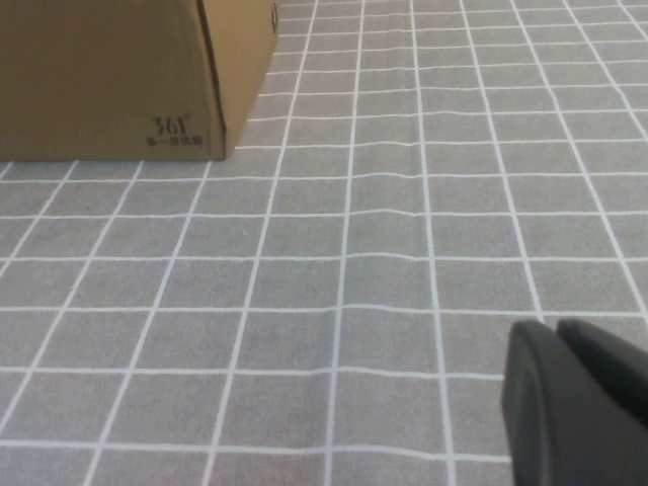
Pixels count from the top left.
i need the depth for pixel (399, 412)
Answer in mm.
258 mm.
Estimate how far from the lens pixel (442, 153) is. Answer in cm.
40.8 cm.
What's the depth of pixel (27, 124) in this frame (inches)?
16.3 in.
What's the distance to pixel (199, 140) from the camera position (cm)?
40.8 cm.
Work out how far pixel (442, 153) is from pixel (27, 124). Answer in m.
0.279 m.
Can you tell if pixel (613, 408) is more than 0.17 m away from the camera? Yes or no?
No.
